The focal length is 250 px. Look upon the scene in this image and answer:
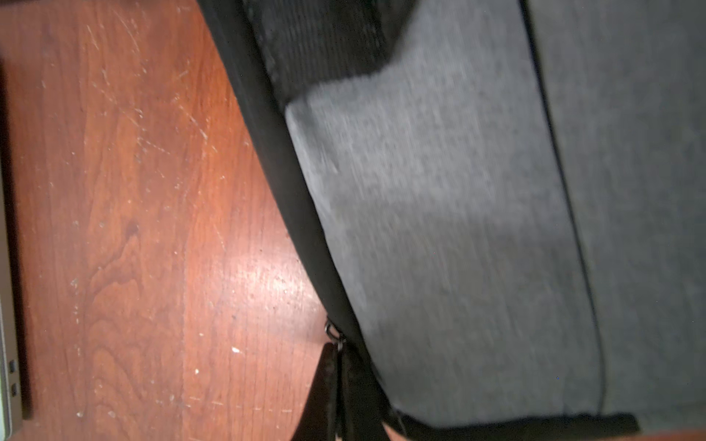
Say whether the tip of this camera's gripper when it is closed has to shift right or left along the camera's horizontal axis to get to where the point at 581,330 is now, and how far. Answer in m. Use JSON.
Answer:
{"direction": "right", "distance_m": 0.074}

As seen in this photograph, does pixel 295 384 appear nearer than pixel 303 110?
No

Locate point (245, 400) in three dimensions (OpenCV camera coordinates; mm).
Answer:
(-52, 88, 129)

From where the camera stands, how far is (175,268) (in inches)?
4.91

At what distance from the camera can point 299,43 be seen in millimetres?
75

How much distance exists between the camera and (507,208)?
74 mm

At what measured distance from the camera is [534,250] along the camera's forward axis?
7.5cm

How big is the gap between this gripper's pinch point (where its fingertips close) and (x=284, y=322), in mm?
38

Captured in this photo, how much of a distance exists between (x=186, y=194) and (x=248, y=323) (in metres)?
0.065

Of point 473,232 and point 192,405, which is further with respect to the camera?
point 192,405

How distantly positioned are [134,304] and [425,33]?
17.5 cm

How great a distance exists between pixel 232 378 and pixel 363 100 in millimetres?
139

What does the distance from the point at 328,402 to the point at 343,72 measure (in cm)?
8.6

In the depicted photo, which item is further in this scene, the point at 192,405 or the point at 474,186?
the point at 192,405

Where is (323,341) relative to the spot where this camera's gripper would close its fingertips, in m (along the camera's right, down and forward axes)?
(-0.011, 0.003, 0.021)

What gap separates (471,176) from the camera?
73 millimetres

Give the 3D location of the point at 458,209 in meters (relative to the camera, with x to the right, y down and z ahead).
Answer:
(0.034, -0.003, 0.076)

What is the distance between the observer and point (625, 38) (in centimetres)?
6.5

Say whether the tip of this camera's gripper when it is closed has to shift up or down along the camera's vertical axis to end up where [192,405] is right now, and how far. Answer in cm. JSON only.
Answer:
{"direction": "down", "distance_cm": 4.5}

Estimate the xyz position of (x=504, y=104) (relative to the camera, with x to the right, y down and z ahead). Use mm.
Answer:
(45, -30, 69)

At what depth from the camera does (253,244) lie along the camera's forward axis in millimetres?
115

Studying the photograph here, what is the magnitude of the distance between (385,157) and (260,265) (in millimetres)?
76

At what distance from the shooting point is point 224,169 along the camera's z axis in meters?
0.112

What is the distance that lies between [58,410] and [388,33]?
0.863ft

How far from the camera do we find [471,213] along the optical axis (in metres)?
0.075
